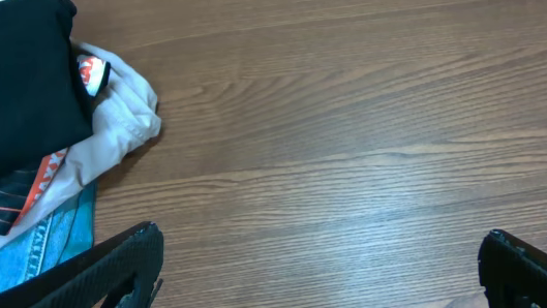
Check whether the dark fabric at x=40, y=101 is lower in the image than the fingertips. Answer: No
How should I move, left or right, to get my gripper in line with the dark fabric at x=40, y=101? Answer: Left
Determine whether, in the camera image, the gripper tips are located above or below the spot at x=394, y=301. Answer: Above
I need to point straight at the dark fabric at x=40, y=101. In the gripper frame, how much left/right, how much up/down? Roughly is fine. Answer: Left: 22 cm, down: 3 cm
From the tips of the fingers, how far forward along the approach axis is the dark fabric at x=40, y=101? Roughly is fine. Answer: 17 cm
